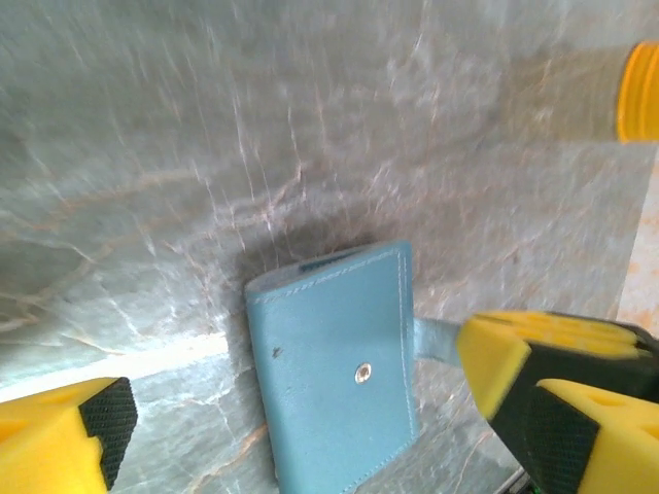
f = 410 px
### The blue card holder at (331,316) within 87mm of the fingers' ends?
Yes

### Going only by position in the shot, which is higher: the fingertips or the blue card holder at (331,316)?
The blue card holder at (331,316)

